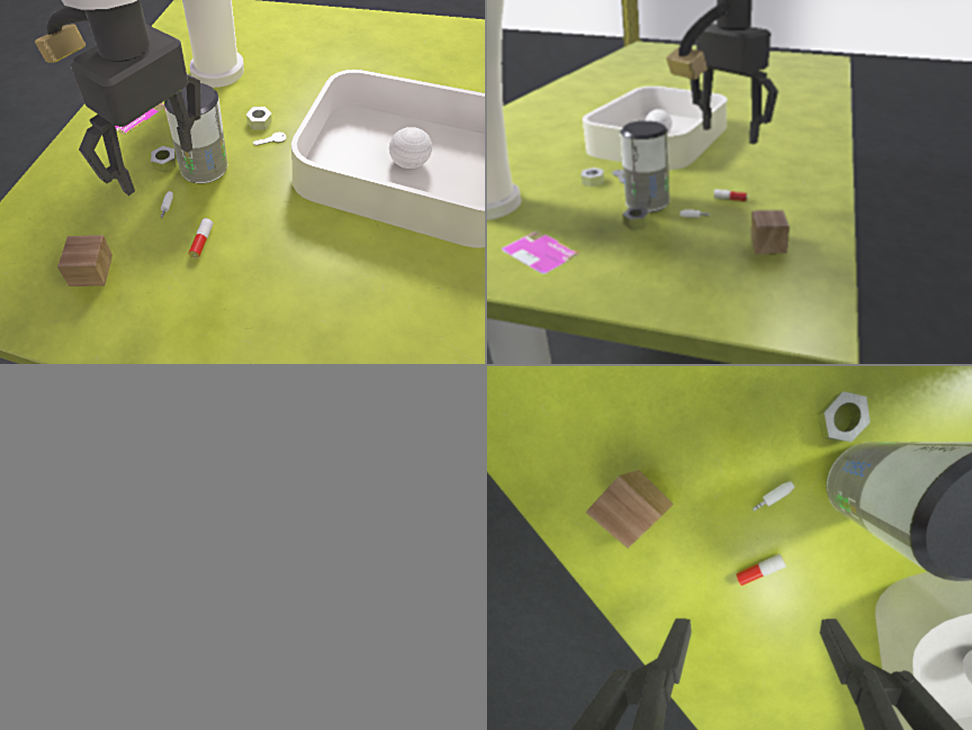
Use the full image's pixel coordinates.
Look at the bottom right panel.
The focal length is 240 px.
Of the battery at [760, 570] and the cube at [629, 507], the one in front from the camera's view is the cube.
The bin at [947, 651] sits 0.289 metres from the camera.
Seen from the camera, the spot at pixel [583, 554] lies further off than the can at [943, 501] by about 0.154 metres.
